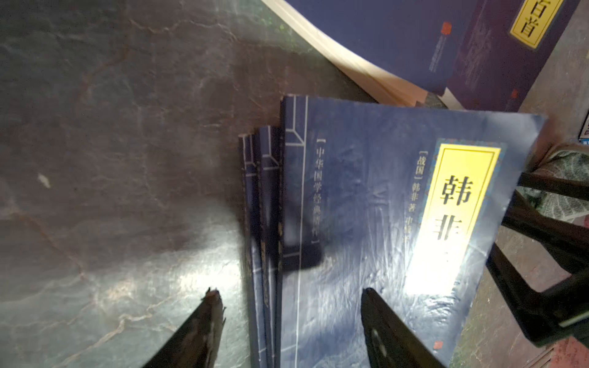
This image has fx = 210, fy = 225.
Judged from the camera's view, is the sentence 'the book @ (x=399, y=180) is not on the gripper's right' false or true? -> False.
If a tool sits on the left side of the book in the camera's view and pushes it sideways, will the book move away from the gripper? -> Yes.
